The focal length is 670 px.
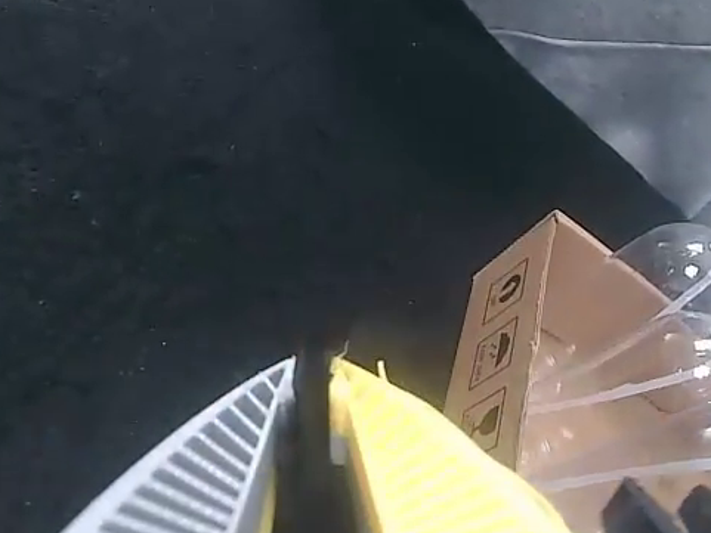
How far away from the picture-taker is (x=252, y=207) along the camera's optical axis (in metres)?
0.247

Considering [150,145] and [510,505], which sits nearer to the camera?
[510,505]

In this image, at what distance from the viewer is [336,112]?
11.87 inches

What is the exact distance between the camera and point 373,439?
0.378 feet

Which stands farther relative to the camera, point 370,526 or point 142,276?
point 142,276

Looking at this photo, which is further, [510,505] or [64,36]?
[64,36]

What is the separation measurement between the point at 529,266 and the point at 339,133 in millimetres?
105

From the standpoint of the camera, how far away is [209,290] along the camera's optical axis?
220mm

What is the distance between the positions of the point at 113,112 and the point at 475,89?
21.1 cm

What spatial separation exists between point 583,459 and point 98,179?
207mm

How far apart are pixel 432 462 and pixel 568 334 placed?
19.9 centimetres

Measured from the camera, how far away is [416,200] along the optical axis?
0.299 m

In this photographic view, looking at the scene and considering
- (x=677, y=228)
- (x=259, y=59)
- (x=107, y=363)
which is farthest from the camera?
(x=259, y=59)

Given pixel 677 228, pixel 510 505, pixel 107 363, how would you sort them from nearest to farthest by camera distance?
1. pixel 510 505
2. pixel 107 363
3. pixel 677 228

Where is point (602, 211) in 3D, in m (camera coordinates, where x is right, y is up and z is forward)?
(0.142, 0.031, 0.382)

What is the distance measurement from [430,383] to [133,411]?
108 millimetres

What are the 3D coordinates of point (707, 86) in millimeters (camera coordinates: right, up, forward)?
(195, 100, 370)

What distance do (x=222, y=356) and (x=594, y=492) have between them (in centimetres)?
15.5

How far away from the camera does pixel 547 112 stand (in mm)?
410

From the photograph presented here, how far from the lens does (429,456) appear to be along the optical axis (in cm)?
10.8

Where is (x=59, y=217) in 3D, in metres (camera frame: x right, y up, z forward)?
(-0.089, 0.015, 0.206)

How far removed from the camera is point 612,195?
0.399 meters

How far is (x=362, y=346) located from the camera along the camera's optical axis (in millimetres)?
241
